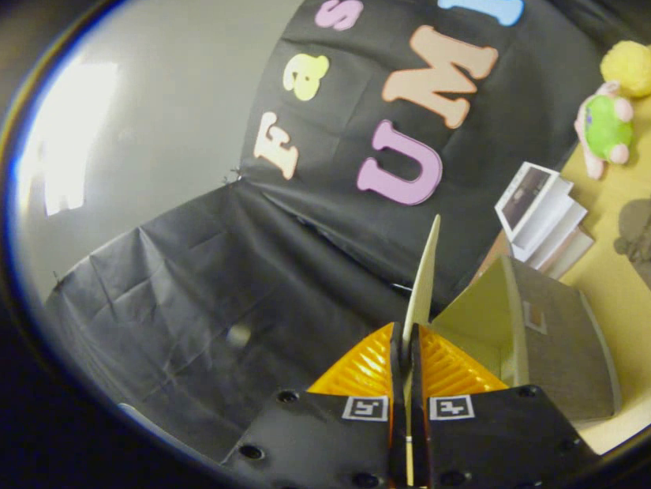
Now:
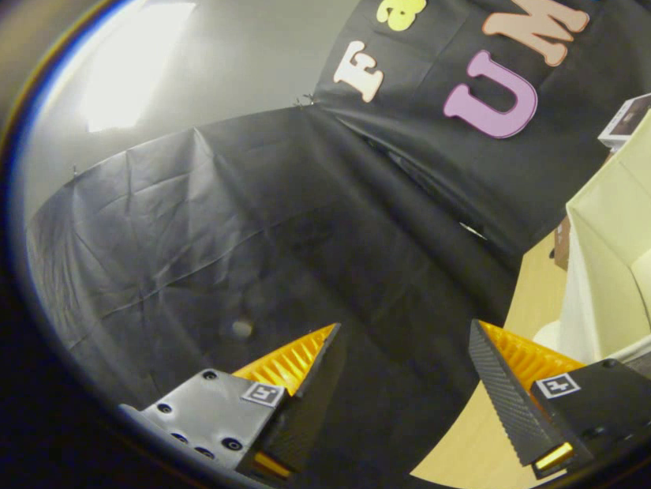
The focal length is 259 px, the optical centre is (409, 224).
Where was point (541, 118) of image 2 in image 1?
[448, 180]
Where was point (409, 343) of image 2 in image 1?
hidden
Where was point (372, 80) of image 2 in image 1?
[288, 157]
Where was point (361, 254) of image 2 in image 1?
[309, 332]
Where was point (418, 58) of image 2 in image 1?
[327, 132]
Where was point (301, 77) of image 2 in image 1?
[226, 147]
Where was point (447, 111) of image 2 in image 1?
[360, 186]
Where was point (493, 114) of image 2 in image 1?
[402, 184]
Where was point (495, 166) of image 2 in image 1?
[411, 230]
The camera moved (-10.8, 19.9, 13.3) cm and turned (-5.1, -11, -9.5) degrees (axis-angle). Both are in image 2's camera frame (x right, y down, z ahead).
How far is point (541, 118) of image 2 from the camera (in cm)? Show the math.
Match in image 1: (448, 180)
Lens distortion: too large to triangulate
Estimated depth ≈ 72.4 cm
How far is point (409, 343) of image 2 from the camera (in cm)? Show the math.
Match in image 1: hidden, so can't triangulate
Estimated depth ≈ 58.6 cm
